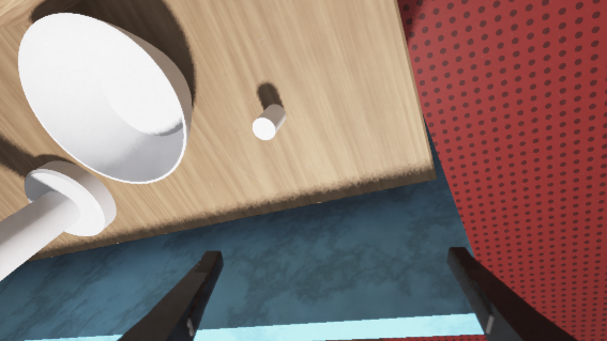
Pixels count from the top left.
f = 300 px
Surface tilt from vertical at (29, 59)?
17°

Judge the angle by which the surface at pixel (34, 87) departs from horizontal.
72°

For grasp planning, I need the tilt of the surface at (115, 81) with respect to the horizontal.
0°

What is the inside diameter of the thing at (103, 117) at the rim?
121 mm

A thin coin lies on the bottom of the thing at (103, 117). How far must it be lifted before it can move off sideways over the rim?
45 mm

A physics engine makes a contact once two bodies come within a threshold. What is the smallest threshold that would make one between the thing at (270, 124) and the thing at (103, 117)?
45 mm

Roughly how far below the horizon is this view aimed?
56°

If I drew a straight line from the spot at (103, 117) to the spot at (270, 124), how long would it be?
160 mm

